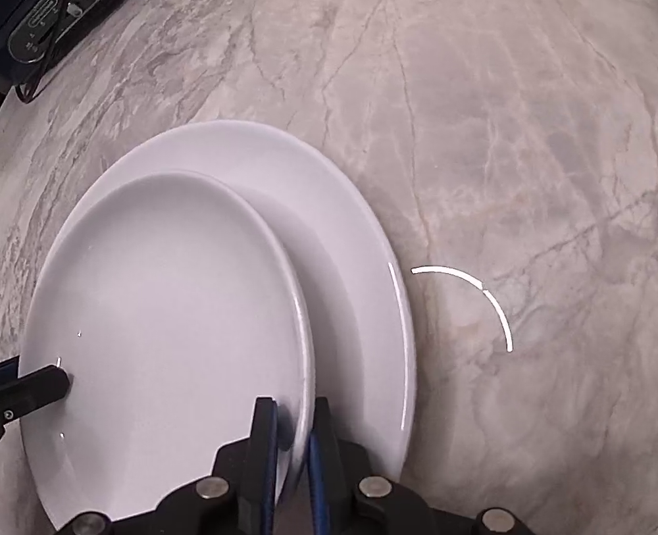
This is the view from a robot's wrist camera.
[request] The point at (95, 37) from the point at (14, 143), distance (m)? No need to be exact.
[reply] 0.16 m
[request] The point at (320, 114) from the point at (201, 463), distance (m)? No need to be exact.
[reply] 0.16 m
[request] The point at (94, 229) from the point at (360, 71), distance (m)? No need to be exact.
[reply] 0.15 m
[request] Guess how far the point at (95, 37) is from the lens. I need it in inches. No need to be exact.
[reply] 14 in
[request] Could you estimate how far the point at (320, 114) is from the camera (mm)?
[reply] 178 mm
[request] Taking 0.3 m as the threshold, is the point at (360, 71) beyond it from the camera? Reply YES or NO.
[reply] NO
